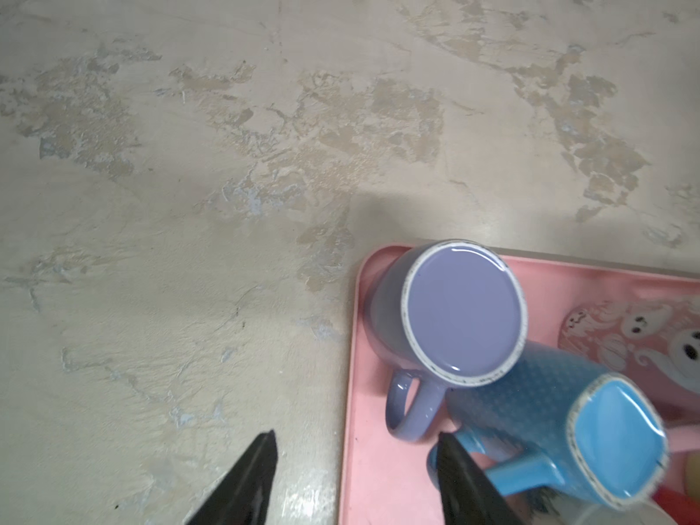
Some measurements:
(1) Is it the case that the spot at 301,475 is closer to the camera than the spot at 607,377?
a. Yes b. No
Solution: b
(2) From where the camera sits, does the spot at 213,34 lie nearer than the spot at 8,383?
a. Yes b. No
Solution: b
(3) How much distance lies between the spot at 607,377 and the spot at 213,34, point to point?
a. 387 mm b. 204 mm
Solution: a
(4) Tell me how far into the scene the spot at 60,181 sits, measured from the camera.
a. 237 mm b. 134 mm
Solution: a
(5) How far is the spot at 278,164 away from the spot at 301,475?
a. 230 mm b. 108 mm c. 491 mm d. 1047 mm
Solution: a
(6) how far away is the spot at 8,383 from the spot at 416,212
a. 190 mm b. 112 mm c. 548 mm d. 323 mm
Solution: d
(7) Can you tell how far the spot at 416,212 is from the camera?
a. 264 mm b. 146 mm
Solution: a
